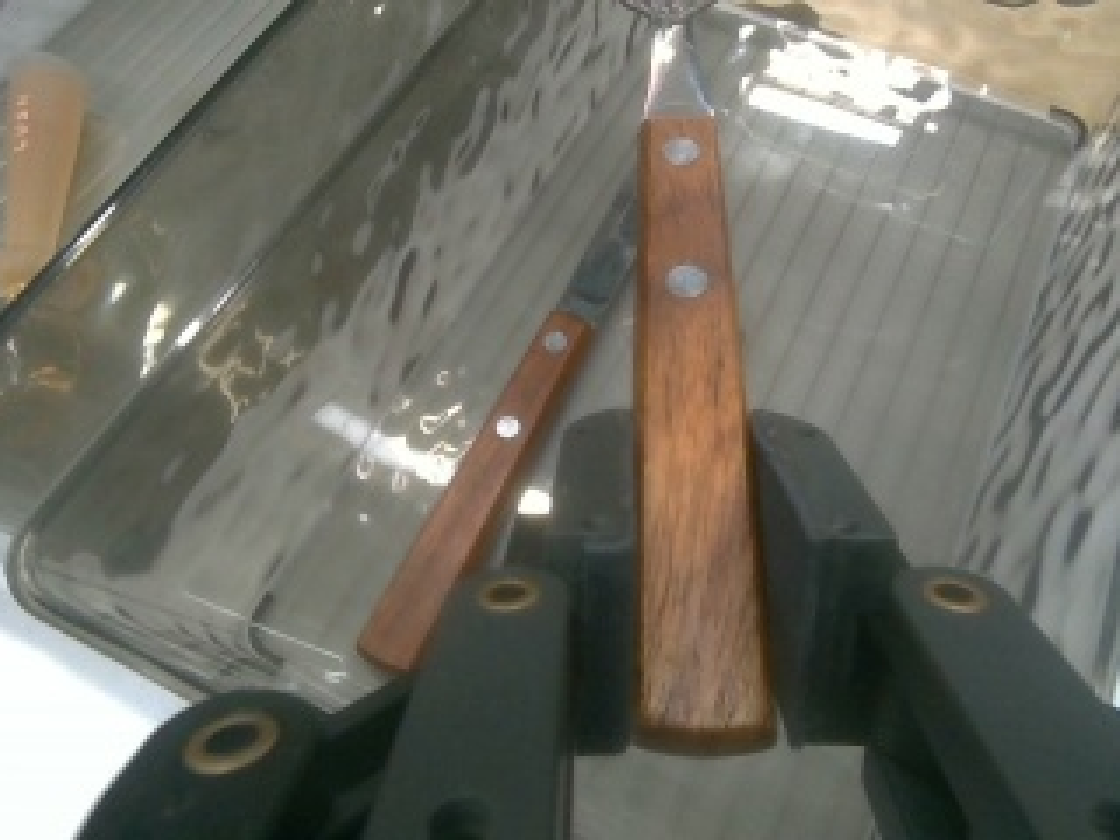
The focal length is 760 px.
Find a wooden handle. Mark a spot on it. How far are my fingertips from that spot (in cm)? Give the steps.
Where the fingertips would meet: at (682, 464), depth ≈ 11.2 cm
Wooden handle: at (456, 537), depth ≈ 18.0 cm
Forward = object depth − fingertip depth = 18.0 − 11.2 = 6.8 cm
Right of the fingertips ≈ -4.8 cm
Down from the fingertips ≈ 2.1 cm
Straight-line distance = √(forward² + right² + down²) = √(6.8² + (-4.8)² + 2.1²) = 8.6 cm
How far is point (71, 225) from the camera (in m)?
0.221
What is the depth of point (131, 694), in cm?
17.8
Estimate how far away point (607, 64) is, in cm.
24.4
